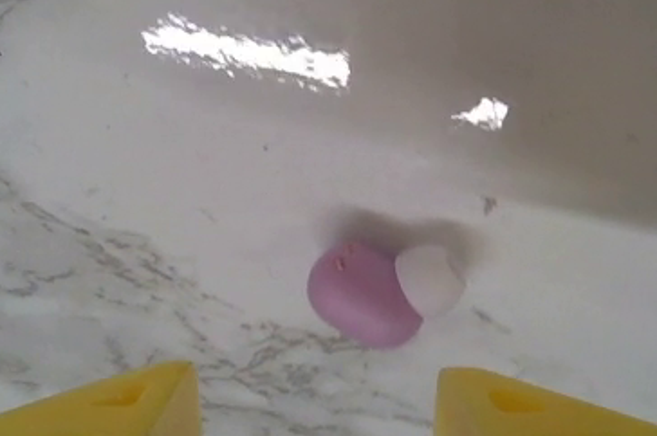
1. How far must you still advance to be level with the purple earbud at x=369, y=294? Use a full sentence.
Projected onto the approach axis, the distance from the fingertips to the purple earbud at x=369, y=294 comes to 0.031 m.
